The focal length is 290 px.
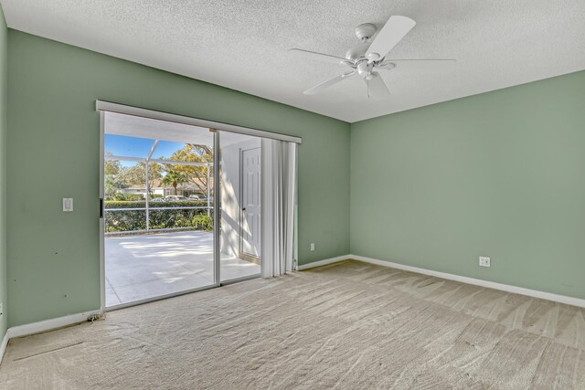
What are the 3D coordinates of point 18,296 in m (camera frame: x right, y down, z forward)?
(-2.25, 0.84, 2.39)

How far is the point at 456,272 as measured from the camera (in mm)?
4000

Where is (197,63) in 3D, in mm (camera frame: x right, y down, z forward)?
(-967, -1346, 2969)

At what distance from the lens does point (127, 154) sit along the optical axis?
5.91 m

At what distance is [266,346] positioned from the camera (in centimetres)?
228

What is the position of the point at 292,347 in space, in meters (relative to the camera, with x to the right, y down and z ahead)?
(0.00, 1.19, 2.27)

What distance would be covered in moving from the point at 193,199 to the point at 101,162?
410 centimetres

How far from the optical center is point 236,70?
10.3 ft

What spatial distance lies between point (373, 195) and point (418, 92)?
1.83m

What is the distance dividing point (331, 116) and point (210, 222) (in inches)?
158

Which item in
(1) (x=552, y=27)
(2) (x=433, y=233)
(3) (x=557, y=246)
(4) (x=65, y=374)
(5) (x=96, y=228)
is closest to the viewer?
(4) (x=65, y=374)

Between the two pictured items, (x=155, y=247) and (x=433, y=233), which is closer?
(x=433, y=233)

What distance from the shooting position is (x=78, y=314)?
2.65 m

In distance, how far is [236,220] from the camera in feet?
17.5

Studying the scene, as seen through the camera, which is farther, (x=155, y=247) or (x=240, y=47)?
(x=155, y=247)

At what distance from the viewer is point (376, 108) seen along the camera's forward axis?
14.5 feet

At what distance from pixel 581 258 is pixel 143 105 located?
4.89 m

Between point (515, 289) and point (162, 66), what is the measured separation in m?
4.77

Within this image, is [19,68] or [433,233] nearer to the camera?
[19,68]

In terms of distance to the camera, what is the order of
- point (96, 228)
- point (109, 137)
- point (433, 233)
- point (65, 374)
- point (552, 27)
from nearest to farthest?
point (65, 374)
point (552, 27)
point (96, 228)
point (433, 233)
point (109, 137)

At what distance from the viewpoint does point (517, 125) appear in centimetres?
347

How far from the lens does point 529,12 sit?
2.09 m

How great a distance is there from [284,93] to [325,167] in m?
1.54
